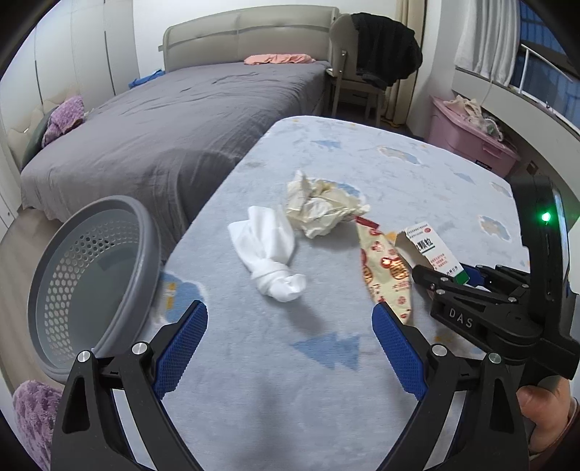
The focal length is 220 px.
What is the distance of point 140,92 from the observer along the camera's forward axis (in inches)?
38.14

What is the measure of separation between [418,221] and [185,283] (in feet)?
0.93

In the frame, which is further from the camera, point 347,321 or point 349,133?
point 349,133

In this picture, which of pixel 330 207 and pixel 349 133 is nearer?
pixel 330 207

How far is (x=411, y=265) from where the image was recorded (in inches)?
7.66

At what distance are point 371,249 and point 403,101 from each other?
6.553 ft

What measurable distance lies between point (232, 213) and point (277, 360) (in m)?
0.17

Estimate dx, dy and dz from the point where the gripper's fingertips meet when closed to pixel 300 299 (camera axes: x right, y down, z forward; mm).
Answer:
(9, 15, 59)

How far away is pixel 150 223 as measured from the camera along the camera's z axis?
211mm

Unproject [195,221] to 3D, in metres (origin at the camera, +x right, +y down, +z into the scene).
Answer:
(-0.113, -0.025, 0.247)

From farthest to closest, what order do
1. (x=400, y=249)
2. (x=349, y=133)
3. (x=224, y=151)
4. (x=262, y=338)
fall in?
(x=349, y=133) > (x=224, y=151) > (x=400, y=249) > (x=262, y=338)

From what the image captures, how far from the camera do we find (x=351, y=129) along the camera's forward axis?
43.2 cm

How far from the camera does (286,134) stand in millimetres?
397

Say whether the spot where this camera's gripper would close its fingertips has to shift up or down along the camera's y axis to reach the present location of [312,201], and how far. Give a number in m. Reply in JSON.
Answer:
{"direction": "up", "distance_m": 0.076}

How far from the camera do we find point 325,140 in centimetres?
38.6

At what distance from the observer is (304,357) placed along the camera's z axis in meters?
0.16

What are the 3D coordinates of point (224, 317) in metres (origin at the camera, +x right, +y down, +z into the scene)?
(-0.056, 0.064, 0.176)

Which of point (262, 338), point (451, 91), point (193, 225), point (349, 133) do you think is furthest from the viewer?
point (451, 91)

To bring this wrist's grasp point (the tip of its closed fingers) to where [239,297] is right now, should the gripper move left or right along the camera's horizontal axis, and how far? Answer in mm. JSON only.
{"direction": "left", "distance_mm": 44}

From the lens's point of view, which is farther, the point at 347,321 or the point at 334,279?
the point at 334,279

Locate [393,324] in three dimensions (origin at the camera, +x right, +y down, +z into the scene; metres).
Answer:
(0.047, 0.037, 0.089)

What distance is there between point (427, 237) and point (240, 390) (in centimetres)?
21.5

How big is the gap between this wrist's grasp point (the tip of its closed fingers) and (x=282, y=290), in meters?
0.03

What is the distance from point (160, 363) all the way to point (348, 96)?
2.06 metres

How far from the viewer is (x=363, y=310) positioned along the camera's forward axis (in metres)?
0.18

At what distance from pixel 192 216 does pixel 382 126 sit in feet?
5.94

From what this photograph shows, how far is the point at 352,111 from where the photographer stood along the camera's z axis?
163.6cm
